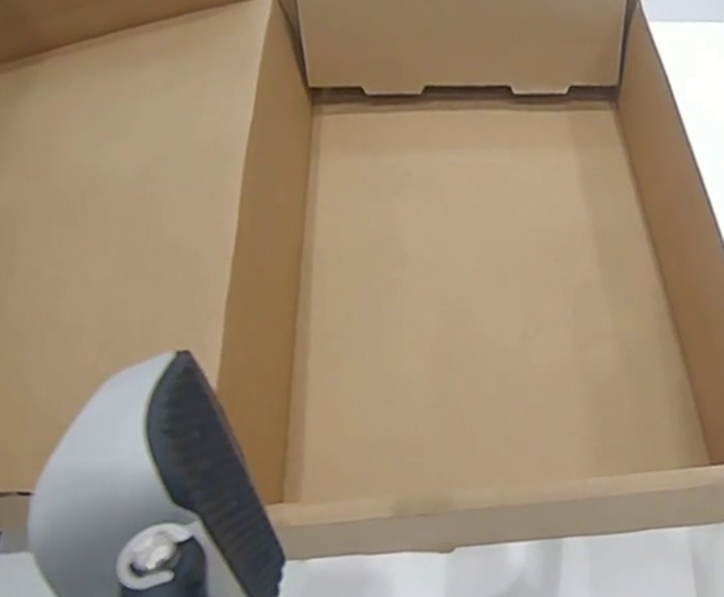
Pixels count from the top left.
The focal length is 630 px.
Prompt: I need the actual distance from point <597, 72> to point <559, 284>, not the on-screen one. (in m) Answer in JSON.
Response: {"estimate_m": 0.157}

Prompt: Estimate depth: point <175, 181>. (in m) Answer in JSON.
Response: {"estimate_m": 0.309}

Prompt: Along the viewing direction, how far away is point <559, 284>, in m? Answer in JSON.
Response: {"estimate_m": 0.325}

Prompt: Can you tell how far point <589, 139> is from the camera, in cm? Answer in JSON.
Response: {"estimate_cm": 38.6}

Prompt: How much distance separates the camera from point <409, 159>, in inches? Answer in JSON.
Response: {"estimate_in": 15.4}

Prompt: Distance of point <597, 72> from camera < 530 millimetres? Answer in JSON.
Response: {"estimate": true}

